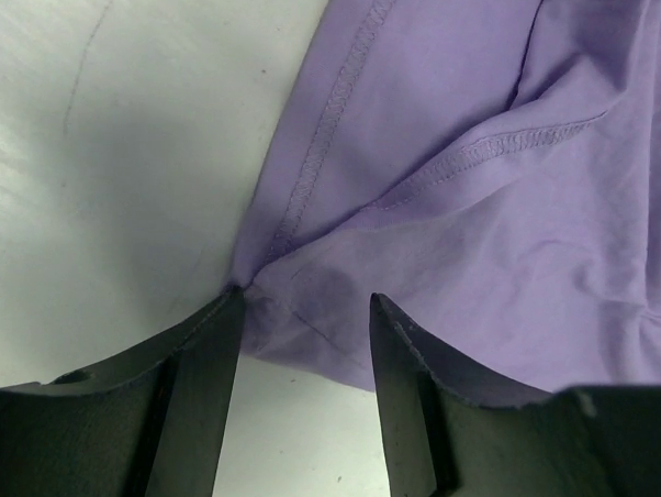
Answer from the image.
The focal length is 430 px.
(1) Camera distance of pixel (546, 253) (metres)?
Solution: 0.228 metres
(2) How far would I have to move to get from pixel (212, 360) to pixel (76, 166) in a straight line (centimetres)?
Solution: 6.3 centimetres
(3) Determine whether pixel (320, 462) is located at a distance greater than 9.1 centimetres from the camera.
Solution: yes
